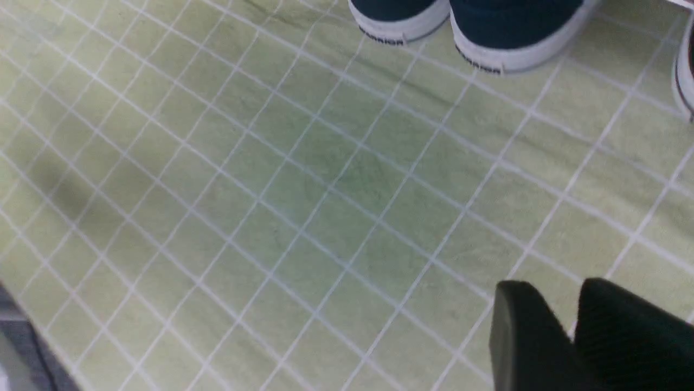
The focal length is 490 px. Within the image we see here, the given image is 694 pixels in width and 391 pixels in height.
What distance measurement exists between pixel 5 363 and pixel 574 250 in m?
0.494

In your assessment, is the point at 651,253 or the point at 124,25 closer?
the point at 651,253

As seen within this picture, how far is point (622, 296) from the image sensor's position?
0.347 ft

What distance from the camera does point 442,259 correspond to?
1.118ft

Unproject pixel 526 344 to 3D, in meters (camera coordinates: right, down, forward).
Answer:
(0.032, 0.026, 0.087)

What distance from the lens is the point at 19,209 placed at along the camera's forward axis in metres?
0.497

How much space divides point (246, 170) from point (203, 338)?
0.139 meters

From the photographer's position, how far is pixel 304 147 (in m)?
0.404

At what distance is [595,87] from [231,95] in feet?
0.969

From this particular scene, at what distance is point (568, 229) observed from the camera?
12.55 inches

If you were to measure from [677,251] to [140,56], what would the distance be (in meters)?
0.489

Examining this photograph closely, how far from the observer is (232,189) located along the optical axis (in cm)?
41.6

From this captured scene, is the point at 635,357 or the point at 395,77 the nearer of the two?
the point at 635,357

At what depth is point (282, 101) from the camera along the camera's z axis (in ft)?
1.393

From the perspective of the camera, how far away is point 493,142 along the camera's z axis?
0.351 m

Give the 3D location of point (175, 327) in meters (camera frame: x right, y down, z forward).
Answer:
(-0.138, 0.103, 0.396)

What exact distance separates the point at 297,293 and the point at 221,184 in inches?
4.76

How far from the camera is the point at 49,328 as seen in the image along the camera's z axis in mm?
440

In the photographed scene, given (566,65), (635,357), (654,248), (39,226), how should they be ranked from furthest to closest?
(39,226) > (566,65) > (654,248) > (635,357)

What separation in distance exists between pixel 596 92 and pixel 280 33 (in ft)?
0.875

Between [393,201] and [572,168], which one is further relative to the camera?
[393,201]

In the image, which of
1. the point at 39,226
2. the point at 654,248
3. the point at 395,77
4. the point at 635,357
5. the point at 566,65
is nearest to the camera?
the point at 635,357

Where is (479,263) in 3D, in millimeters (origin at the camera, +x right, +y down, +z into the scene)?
(89, 44, 332)
